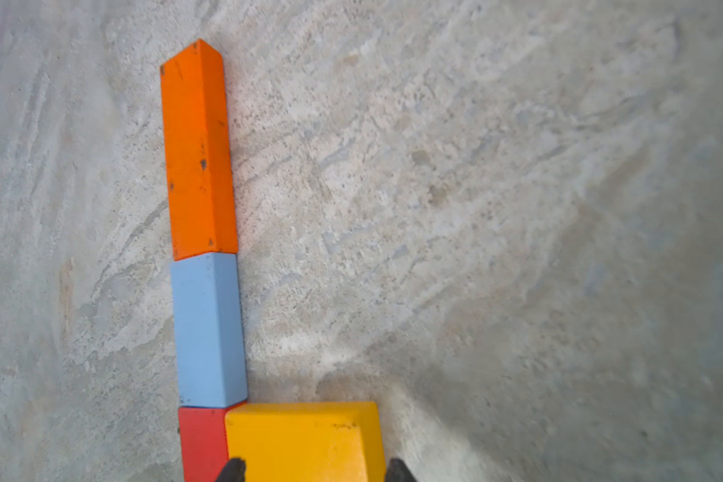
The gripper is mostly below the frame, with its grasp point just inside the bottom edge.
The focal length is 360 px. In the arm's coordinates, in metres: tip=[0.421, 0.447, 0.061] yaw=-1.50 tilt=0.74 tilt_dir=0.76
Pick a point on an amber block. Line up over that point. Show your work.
Amber block: at (304, 454)
Going straight down, the gripper lands at: (354, 451)
Error right in the picture ≈ -0.018 m
Error up in the picture ≈ -0.005 m
Picture right, in the arm's axes = (cos(yaw), sin(yaw)) = (cos(-1.50), sin(-1.50)) = (0.071, -0.997)
Picture up, in the arm's axes = (-sin(yaw), cos(yaw)) = (0.997, 0.071)
Move = error right × picture right + error up × picture up = -0.018 × (0.071, -0.997) + (-0.005) × (0.997, 0.071) = (-0.006, 0.018) m
Goal = tip + move = (0.421, 0.447) + (-0.006, 0.018) = (0.415, 0.465) m
Length of the move = √((-0.006)² + 0.018²) = 0.019 m
Lined up already (within 0.02 m)? 0.019 < 0.02, so yes
